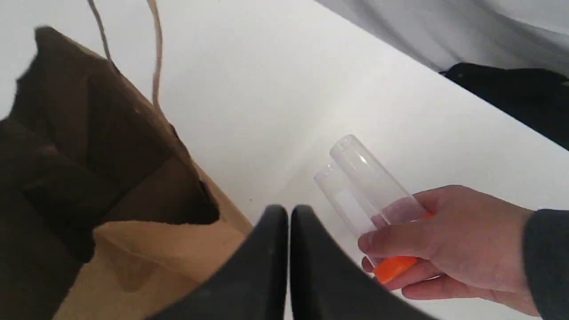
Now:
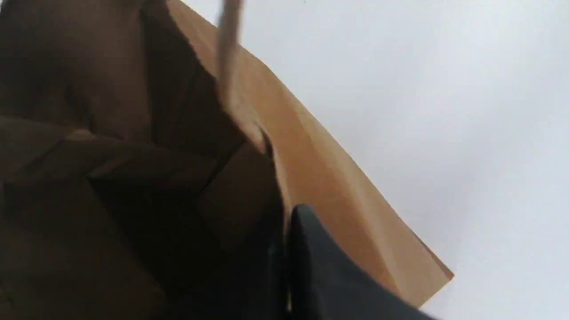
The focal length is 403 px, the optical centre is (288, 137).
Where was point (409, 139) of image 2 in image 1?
[305, 168]
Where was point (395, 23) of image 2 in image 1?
[309, 93]
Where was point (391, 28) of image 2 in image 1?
[306, 95]
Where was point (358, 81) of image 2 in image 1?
[278, 124]
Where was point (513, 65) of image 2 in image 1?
[374, 135]
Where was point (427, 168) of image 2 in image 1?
[314, 189]
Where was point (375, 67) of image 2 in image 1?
[291, 117]
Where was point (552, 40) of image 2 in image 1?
[397, 125]
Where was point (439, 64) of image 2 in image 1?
[332, 125]
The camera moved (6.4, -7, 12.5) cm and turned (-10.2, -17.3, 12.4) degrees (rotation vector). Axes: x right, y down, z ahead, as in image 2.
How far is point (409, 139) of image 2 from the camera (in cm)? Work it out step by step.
Same point in image 1: (305, 168)
Lens distortion: small
Without the rotation = (305, 168) rotated by (10.2, 17.3, -12.4) degrees = (431, 77)
Parallax in y = 77 - 139 = -62 px
Pixels from centre = 77 - 137 = -60 px
Depth = (focal length * move down - pixels from centre * move ahead) / parallax = (403 * (-7) - (-60) * 12.5) / (-62) = (-2821 - (-750)) / (-62) = -2071 / (-62) = 33.4 cm
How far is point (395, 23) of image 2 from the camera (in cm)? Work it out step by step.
Same point in image 1: (309, 93)
Lens distortion: small
Without the rotation = (309, 93) rotated by (10.2, 17.3, -12.4) degrees = (420, -5)
Parallax in y = -5 - 23 = -28 px
Pixels from centre = -5 - 137 = -142 px
Depth = (focal length * move down - pixels from centre * move ahead) / parallax = (403 * (-7) - (-142) * 12.5) / (-28) = (-2821 - (-1775)) / (-28) = -1046 / (-28) = 37.4 cm
